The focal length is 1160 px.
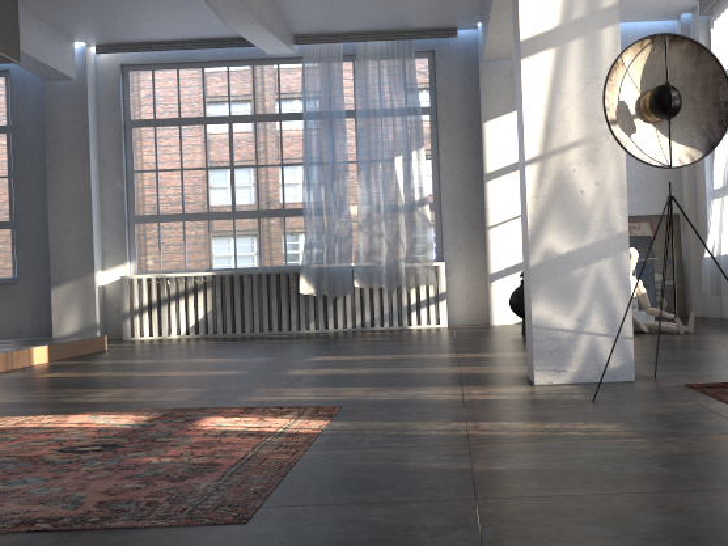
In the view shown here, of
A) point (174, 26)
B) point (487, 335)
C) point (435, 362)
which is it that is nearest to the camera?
point (435, 362)

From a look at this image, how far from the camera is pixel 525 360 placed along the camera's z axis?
8.66 m

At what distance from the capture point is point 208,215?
52.1ft

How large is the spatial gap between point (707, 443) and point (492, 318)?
11.1 metres

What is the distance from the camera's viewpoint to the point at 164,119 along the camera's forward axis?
15.9m

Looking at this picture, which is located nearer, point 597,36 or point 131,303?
point 597,36

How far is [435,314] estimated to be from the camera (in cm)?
1535

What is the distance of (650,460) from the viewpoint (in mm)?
3871

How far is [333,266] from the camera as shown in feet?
49.8

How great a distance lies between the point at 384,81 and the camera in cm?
1552

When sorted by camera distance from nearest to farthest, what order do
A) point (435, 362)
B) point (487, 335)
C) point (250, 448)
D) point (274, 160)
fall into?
point (250, 448), point (435, 362), point (487, 335), point (274, 160)

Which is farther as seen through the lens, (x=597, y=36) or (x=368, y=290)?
(x=368, y=290)

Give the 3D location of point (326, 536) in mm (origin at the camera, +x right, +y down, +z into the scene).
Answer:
(-93, 669, 2959)

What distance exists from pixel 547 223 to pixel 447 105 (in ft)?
30.0

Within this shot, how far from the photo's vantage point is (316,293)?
588 inches

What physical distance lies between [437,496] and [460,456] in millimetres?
763

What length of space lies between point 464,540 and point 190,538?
2.35ft

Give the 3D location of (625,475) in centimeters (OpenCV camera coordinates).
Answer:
(82, 64, 360)

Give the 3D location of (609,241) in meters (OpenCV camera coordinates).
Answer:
(1.43, -0.18, 6.71)

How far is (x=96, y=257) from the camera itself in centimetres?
1574

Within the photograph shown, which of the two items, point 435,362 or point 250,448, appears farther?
point 435,362

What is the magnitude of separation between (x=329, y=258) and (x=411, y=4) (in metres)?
3.46

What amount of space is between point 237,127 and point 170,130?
913 mm
